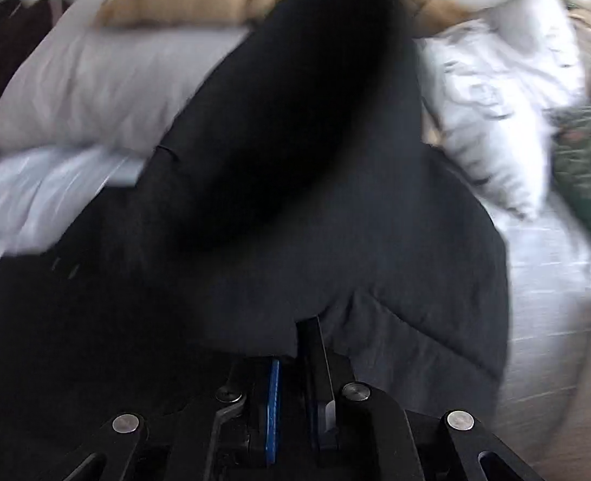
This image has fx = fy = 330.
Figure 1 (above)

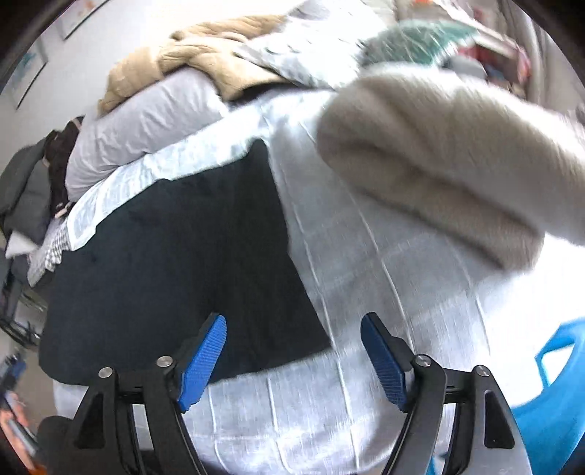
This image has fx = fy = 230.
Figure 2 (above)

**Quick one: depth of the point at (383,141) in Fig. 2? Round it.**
It's 16 centimetres away.

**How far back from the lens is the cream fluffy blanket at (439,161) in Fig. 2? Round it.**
About 13 centimetres from the camera.

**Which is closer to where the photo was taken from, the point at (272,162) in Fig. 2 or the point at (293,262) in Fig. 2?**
The point at (293,262) in Fig. 2, I think.

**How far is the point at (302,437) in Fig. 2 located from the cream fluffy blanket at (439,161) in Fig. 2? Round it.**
I'd say 25 centimetres.

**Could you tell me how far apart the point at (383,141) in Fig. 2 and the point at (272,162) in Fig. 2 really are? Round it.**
roughly 26 centimetres

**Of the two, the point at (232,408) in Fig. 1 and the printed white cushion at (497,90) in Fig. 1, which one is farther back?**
Probably the printed white cushion at (497,90) in Fig. 1.

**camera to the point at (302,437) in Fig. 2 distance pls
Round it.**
About 15 centimetres from the camera.

